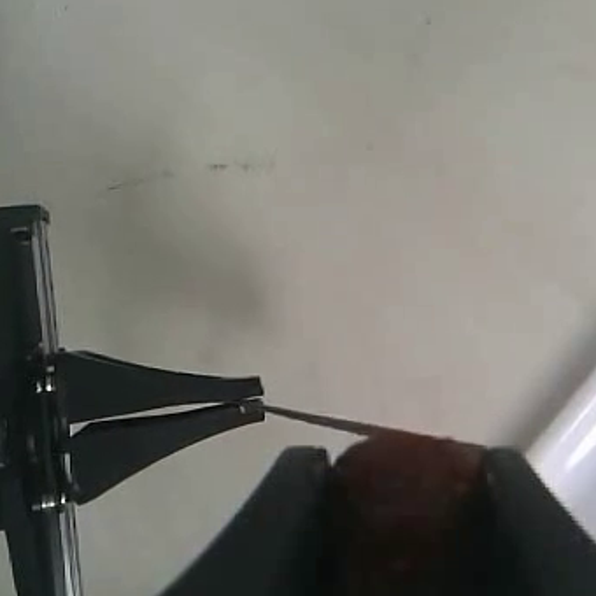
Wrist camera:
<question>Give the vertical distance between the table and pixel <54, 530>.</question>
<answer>4.8 inches.</answer>
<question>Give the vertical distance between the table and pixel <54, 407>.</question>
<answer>5.0 inches.</answer>
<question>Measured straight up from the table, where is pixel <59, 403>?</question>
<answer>5.0 inches.</answer>
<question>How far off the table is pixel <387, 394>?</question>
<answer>0.0 inches.</answer>
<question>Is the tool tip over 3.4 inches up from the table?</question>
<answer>Yep.</answer>
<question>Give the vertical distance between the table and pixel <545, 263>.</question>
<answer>0.0 inches.</answer>
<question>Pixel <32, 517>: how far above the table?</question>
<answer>5.0 inches.</answer>
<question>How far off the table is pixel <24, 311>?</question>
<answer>5.5 inches.</answer>
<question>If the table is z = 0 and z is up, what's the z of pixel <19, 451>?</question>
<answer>5.2 inches.</answer>
